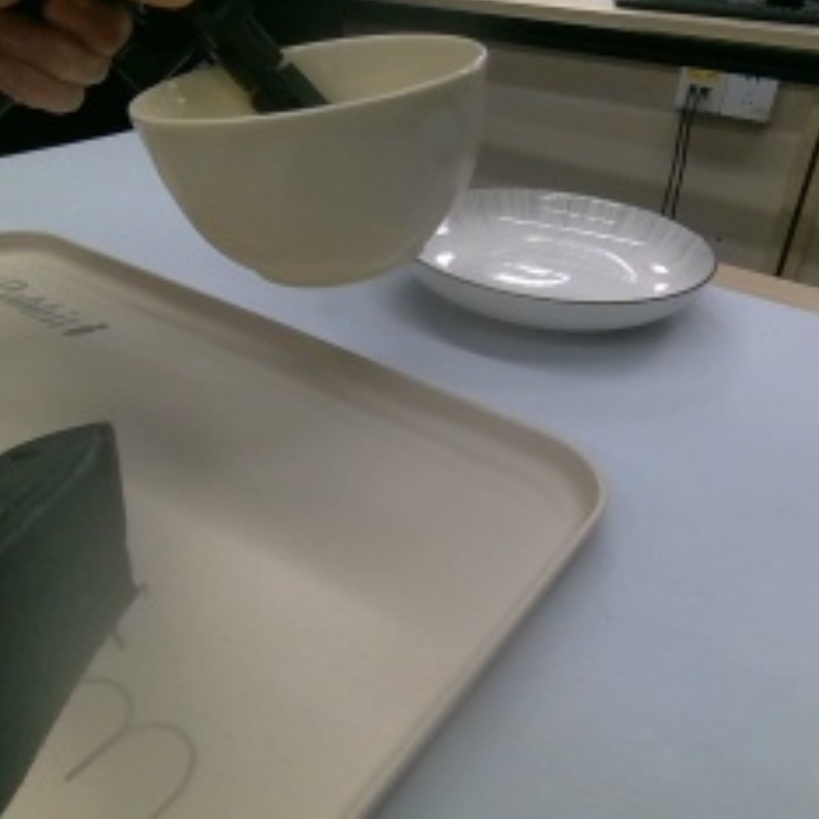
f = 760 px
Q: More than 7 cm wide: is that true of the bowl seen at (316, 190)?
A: Yes.
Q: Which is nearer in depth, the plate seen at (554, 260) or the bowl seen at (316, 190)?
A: bowl
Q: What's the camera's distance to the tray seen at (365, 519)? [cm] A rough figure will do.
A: 26
